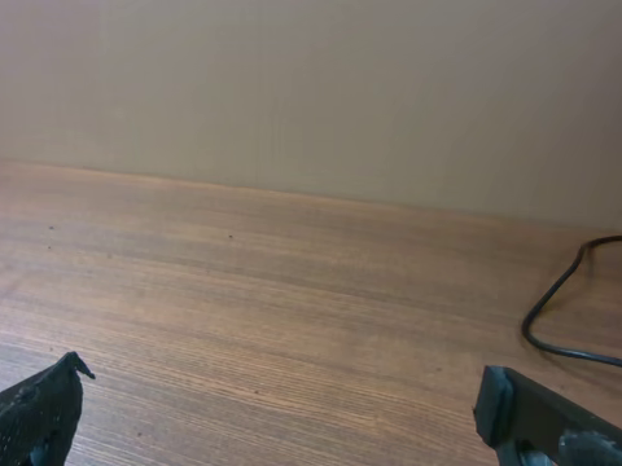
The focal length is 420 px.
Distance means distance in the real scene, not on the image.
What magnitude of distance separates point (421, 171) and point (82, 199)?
0.49 meters

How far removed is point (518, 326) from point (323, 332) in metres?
0.18

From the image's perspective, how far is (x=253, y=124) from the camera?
0.61 m

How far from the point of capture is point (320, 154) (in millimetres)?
607

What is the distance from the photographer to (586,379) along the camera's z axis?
13.29 inches

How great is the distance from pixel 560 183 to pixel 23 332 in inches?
24.62

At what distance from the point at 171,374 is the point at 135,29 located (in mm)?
496

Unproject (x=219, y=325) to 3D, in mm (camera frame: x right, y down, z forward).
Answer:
(-81, 82, 370)

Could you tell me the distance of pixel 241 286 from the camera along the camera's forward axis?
423 mm

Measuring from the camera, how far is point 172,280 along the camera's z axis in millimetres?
426

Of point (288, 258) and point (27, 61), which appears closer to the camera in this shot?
point (288, 258)

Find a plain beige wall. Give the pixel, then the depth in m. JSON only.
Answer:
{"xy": [290, 78], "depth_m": 0.566}

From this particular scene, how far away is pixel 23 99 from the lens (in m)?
0.66

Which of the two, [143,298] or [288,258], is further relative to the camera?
[288,258]

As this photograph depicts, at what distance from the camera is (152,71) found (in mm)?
601

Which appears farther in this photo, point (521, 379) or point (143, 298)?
point (143, 298)

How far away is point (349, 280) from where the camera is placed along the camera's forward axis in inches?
17.40

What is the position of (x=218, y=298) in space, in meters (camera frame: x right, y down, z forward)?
(-0.090, 0.064, 0.404)
